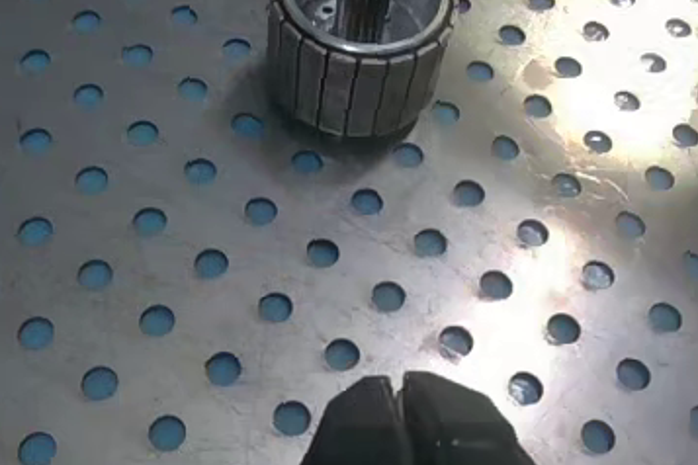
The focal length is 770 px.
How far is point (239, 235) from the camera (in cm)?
14.3
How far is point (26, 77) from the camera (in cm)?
15.5
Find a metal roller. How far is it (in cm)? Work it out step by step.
Location: (358, 34)
Edge pixels: (268, 34), (450, 34)
Size in the image = 450 − 268 = 182 px
True size ≈ 3.4 cm
Depth = focal length × true size / size in the image = 770 × 3.4 / 182 = 14.4 cm
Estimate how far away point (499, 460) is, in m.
0.074
